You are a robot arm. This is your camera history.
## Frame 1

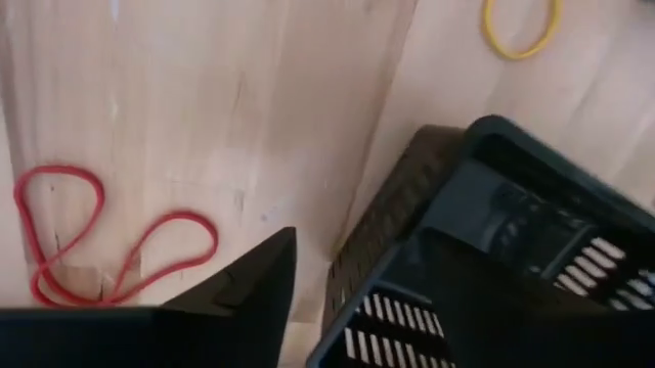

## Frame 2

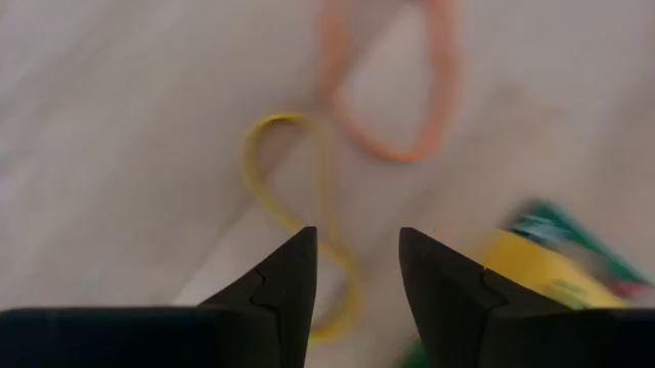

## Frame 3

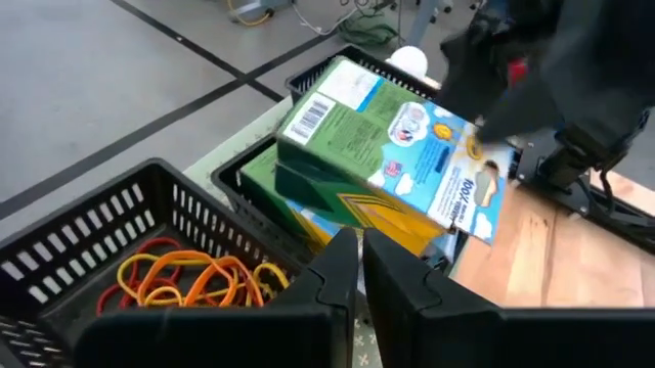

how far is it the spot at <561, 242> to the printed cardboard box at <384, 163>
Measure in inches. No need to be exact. 19
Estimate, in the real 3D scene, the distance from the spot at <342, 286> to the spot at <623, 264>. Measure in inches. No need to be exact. 25
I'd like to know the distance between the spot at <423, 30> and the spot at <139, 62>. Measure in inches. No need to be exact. 70
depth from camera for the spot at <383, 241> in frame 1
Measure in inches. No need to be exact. 4
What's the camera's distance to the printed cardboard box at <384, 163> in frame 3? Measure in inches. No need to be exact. 7
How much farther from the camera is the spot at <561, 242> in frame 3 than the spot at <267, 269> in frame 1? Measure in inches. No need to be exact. 17
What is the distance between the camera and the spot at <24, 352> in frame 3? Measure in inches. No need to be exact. 6
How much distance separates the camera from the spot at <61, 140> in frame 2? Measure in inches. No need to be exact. 4
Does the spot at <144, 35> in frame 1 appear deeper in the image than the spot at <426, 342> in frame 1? No.
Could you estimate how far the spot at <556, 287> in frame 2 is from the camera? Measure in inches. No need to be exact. 4
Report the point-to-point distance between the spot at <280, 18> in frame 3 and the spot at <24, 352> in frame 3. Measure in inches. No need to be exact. 109
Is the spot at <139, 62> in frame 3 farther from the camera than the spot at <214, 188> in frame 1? Yes.
